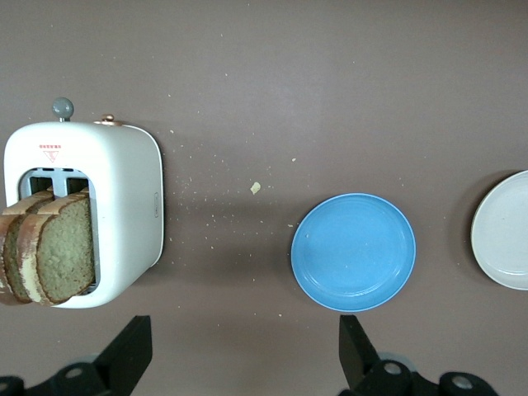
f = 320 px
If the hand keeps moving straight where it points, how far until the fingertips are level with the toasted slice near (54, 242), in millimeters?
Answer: 156 mm
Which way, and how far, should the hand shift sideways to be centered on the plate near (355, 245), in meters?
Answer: right: 0.155 m
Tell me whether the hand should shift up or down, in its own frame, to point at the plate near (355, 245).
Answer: down
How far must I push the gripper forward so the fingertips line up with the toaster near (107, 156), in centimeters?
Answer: 20.0 cm
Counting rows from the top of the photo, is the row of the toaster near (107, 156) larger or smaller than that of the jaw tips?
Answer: smaller
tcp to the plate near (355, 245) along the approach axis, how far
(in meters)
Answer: 0.360 m
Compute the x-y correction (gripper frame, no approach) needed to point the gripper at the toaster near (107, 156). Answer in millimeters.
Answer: left: 168 mm, up: 95 mm
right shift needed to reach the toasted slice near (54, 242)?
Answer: no
